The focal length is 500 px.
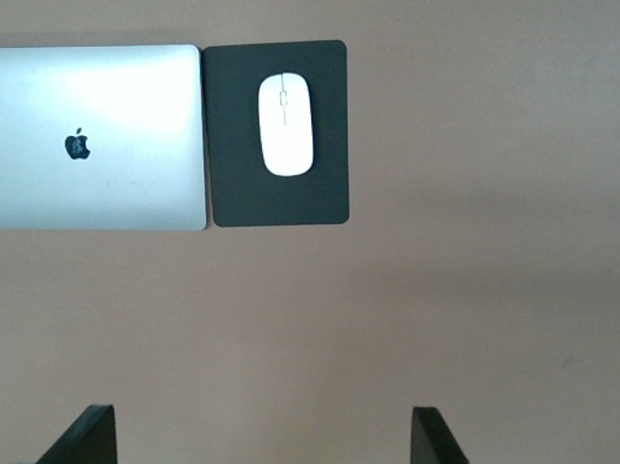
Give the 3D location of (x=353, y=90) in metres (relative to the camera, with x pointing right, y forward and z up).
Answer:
(0.049, 0.574, 0.161)

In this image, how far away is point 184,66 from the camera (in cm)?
56.1

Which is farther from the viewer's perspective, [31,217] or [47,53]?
[31,217]

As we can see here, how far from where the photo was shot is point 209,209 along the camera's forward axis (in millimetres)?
605

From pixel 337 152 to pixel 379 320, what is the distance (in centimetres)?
21.5

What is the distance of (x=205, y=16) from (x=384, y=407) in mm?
526

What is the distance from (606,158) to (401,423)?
0.408m

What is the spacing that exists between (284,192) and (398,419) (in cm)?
33.4

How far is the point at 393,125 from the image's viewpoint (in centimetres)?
58.1

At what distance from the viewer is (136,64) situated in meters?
0.563

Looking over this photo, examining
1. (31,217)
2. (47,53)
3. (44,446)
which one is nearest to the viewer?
(47,53)

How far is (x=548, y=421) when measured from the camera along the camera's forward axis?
655mm

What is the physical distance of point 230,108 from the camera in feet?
1.901

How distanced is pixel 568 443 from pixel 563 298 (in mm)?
204

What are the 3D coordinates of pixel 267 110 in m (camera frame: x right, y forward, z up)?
(-0.048, 0.570, 0.137)

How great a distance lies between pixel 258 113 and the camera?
57.9cm

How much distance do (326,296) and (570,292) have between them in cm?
29.7

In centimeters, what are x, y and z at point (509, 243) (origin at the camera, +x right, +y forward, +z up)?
(23.8, 60.7, -1.3)

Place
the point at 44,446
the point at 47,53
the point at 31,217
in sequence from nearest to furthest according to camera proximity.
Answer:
the point at 47,53, the point at 31,217, the point at 44,446

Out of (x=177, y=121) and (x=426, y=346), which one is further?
(x=426, y=346)

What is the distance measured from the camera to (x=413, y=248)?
61.1cm

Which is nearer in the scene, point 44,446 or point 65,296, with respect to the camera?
point 65,296

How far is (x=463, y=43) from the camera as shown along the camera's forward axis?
0.562 m
